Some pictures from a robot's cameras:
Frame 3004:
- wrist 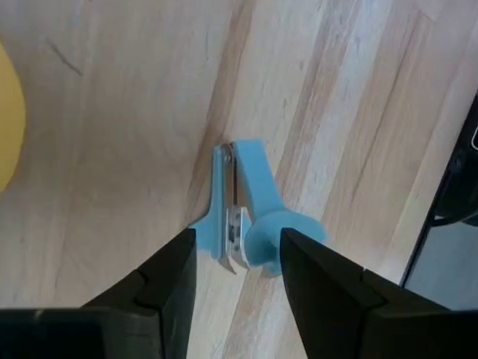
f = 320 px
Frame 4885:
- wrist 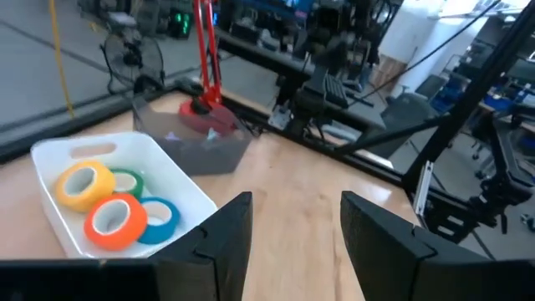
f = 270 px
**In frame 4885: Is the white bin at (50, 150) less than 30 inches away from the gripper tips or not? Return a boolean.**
True

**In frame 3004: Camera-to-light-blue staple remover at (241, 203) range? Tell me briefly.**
Somewhere near 4.9 inches.

